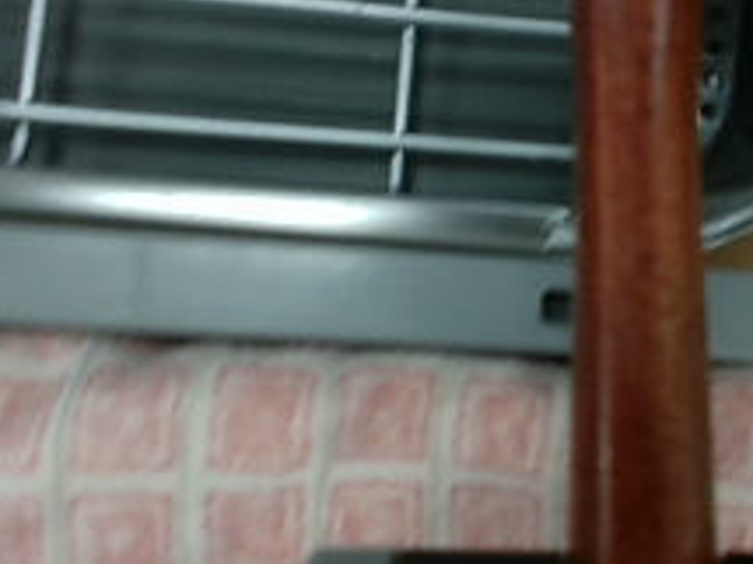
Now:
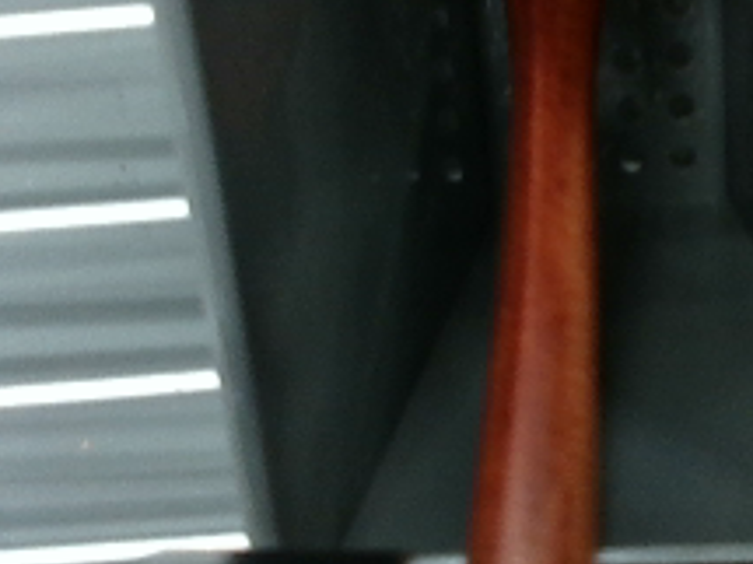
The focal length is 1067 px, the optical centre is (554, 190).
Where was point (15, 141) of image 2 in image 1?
out of view
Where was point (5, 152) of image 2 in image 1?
out of view
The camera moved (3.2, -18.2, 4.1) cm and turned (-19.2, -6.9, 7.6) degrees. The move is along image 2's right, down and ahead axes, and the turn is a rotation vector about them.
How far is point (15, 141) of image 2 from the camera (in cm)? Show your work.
In image 1: out of view, so can't triangulate
Depth ≈ 18.7 cm
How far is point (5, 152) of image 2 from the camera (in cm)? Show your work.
In image 1: out of view, so can't triangulate
Depth ≈ 18.8 cm
